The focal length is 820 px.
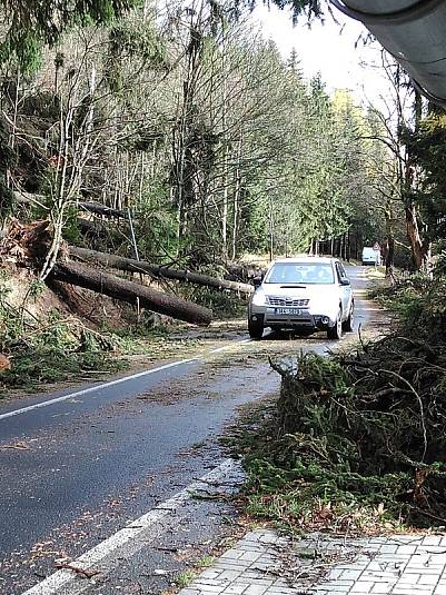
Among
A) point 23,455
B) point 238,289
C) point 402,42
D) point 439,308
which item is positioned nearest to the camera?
point 402,42

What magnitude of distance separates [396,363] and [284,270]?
1331 centimetres

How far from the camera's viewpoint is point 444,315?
31.2 feet

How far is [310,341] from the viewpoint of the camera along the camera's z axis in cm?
1946

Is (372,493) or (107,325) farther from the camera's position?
(107,325)

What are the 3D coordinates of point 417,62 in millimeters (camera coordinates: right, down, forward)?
(593, -715, 2456)

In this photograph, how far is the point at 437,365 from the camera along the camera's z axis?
7628 millimetres

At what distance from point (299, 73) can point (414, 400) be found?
32.1m

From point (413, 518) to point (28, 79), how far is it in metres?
16.2

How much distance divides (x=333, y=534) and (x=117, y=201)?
2031 centimetres

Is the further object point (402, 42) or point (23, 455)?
point (23, 455)

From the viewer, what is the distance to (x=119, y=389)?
42.2ft

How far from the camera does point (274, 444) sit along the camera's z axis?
24.7 ft

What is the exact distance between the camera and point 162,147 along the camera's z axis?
1069 inches

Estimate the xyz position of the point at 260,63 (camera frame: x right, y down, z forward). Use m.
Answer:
(1.48, -9.14, 31.71)

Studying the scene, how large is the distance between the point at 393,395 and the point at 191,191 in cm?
2277

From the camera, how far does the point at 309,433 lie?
7.25 m

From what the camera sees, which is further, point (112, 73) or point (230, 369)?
point (112, 73)

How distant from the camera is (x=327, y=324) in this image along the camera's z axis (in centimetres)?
1956

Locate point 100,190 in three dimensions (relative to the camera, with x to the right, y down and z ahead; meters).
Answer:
(-3.70, -3.23, 24.74)

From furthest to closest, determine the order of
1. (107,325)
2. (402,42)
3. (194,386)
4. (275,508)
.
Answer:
(107,325) > (194,386) > (275,508) > (402,42)

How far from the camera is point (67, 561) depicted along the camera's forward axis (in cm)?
540

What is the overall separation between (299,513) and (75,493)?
2077 mm
